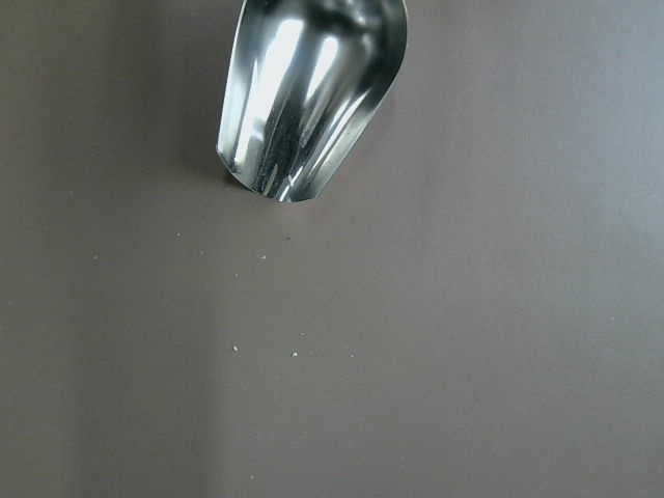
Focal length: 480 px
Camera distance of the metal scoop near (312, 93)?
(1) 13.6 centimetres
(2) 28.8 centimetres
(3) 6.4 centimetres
2
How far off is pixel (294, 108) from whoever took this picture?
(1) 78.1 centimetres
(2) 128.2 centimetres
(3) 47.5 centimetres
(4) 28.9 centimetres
4
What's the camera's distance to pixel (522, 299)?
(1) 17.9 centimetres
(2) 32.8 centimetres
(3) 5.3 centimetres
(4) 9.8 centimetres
2
